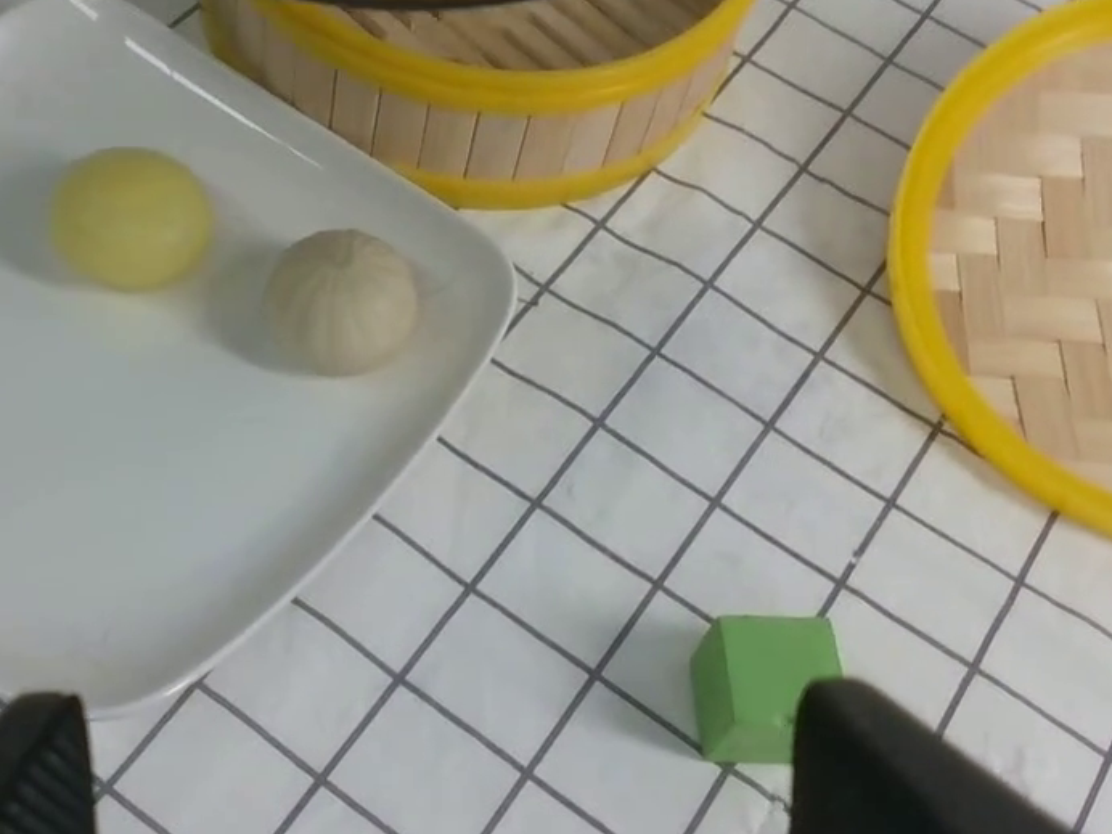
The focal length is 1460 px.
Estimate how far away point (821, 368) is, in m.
0.52
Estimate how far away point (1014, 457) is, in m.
0.50
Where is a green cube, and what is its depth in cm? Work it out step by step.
Location: (765, 653)
Endpoints: (766, 616), (766, 762)
Apparent size = 762 - 616 = 146 px
Real size ≈ 4.3 cm
Distance = focal length · real size / apparent size = 1460 · 4.3 / 146 = 43.0 cm
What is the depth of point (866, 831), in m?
0.10
